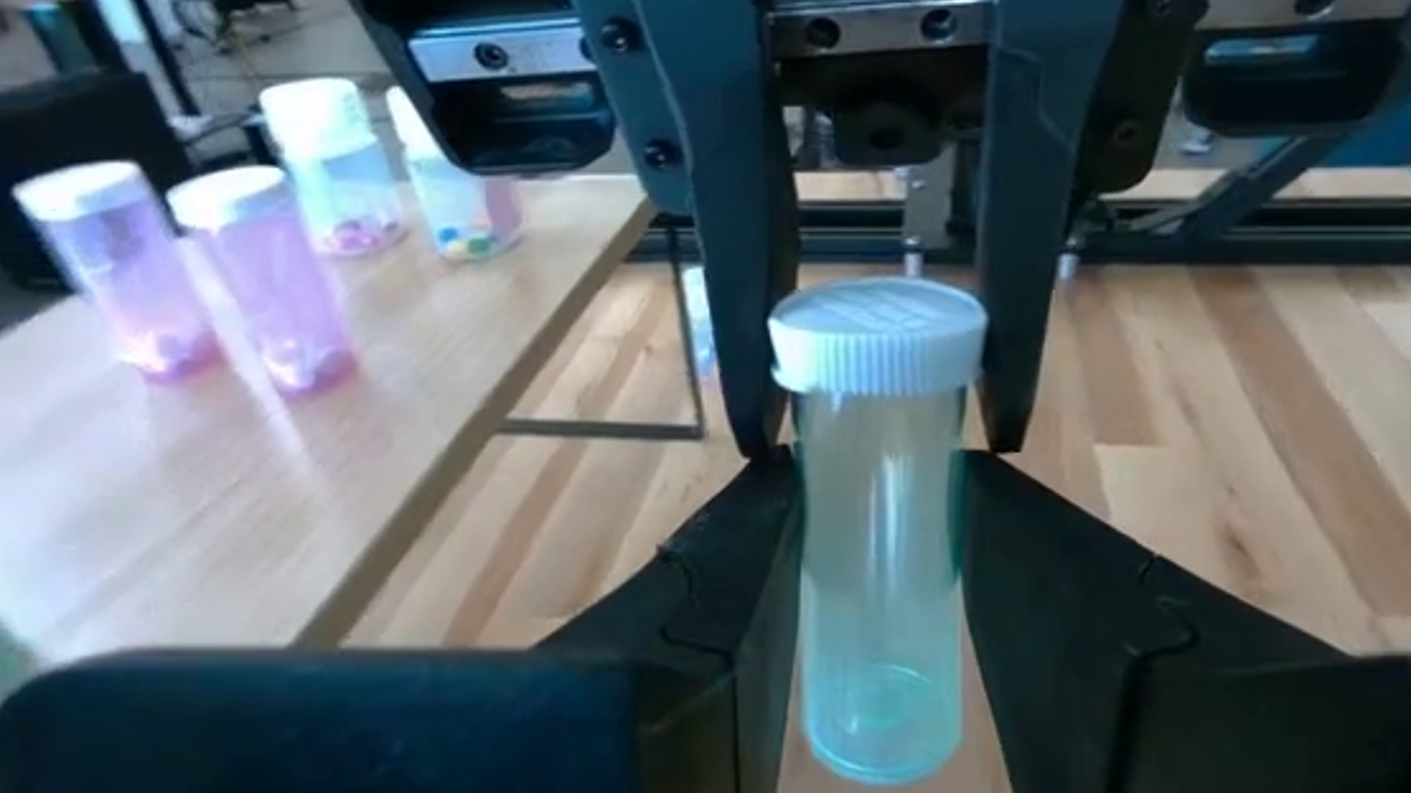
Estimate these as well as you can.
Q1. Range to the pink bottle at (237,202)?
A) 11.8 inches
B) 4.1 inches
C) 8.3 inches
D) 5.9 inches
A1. C

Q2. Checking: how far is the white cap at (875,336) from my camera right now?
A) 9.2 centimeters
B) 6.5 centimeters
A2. A

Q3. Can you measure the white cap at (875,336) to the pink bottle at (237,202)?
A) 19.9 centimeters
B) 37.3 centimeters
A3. A

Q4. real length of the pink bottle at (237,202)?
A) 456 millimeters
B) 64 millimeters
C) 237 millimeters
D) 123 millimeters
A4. B

